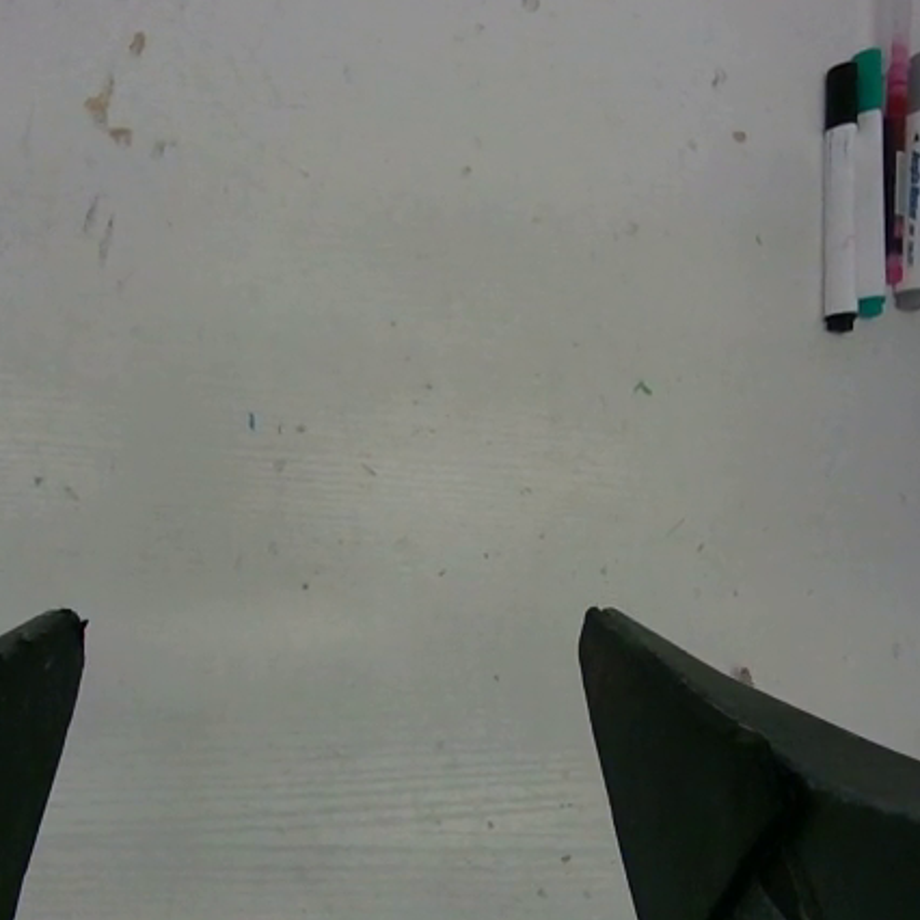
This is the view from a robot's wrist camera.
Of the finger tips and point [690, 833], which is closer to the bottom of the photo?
Point [690, 833].

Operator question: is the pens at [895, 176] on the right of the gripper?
Yes.

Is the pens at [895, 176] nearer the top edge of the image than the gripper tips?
Yes.

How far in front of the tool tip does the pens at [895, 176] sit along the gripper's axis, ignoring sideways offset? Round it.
27 cm.

